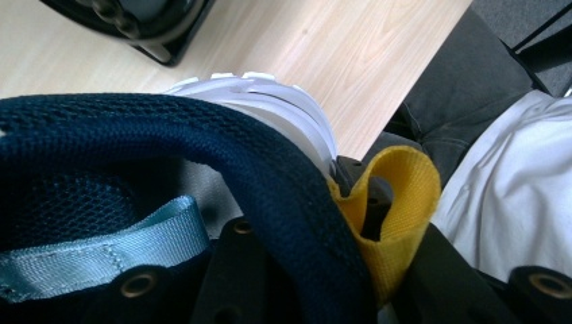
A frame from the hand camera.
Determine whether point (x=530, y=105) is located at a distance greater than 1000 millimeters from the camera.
no

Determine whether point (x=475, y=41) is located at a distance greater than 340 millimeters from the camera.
yes

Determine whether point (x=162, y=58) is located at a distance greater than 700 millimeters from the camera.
no

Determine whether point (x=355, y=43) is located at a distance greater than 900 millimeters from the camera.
no

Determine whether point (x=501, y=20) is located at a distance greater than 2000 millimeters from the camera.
no

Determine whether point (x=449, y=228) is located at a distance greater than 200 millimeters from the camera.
yes

